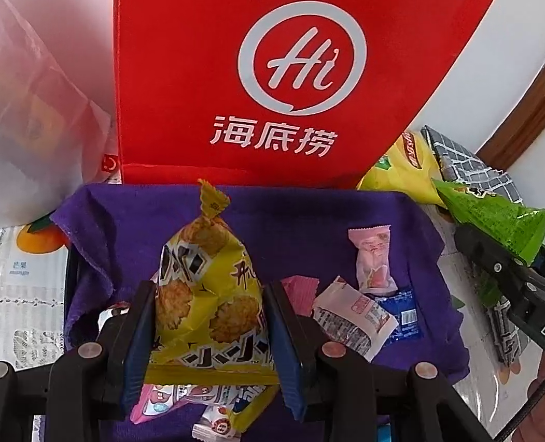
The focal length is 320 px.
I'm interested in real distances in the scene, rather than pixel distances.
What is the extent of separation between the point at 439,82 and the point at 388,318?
194mm

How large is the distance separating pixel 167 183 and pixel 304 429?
0.220 m

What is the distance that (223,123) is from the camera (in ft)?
0.680

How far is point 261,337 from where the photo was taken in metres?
0.103

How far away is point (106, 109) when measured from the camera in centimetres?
26.5

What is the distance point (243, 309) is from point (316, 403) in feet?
0.134

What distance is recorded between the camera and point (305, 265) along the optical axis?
0.279 m

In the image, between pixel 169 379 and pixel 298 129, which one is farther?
pixel 298 129

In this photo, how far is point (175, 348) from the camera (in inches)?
3.73

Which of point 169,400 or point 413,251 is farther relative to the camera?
point 413,251

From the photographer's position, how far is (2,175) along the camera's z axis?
143 millimetres

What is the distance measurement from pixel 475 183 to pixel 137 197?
508 millimetres

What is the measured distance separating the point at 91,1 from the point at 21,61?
9.0cm

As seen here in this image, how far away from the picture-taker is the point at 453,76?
0.366m

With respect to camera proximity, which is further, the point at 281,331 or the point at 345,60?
the point at 345,60

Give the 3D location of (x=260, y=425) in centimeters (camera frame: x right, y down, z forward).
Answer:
(-0.2, 14.6, 19.5)

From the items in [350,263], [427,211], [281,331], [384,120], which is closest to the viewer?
[281,331]

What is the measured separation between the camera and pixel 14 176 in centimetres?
15.2

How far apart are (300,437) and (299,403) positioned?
16.3cm

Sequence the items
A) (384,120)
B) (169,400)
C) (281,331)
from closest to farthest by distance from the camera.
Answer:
(281,331) → (169,400) → (384,120)

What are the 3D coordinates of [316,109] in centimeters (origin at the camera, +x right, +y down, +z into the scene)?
(3.2, -7.6, 21.0)

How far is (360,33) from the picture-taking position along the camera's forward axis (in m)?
0.163

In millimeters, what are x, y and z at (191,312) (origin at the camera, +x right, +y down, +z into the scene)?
(-24, 29, 94)
